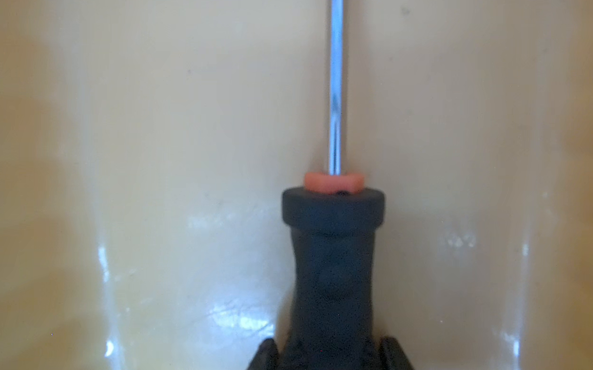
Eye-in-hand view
depth at point 472,197 - 8.8 centimeters
depth reading for point 337,111 - 8.7 centimeters
distance camera to point 311,113 - 9.1 centimeters
point 149,35 camera range - 9.4 centimeters
distance point 472,197 to point 352,255 - 3.9 centimeters
